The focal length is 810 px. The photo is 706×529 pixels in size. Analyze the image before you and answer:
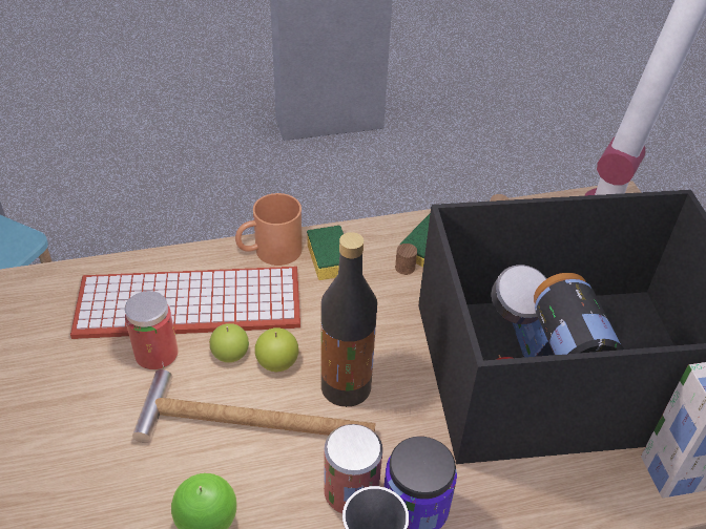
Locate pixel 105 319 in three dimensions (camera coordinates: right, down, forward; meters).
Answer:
(-0.390, 0.087, 1.276)

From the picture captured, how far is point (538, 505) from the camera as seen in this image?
1089 millimetres

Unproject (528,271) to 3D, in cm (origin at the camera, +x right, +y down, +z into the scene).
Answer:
(26.1, 1.0, 120.2)

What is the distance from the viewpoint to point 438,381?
1.214 meters

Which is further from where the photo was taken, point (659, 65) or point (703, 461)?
point (659, 65)

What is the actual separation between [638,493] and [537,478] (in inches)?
5.37

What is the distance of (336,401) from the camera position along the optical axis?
46.74 inches

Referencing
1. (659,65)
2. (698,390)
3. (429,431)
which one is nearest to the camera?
(698,390)

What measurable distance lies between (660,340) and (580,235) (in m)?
0.221

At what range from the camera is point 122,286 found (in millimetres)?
1328

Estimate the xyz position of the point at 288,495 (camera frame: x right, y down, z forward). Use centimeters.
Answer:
(-8.7, 31.1, 108.8)

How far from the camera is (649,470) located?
3.693 ft

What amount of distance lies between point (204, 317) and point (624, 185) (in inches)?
30.20

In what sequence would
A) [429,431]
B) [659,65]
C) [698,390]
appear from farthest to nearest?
[659,65]
[429,431]
[698,390]

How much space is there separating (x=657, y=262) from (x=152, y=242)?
185.8 centimetres

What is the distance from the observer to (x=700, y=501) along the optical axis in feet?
3.612

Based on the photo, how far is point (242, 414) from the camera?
3.770 ft

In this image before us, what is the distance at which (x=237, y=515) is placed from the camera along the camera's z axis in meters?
1.065

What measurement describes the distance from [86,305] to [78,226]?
161.4cm

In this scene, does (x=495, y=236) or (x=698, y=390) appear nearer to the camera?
(x=698, y=390)

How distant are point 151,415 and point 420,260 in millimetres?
522

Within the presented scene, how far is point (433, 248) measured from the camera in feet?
3.905
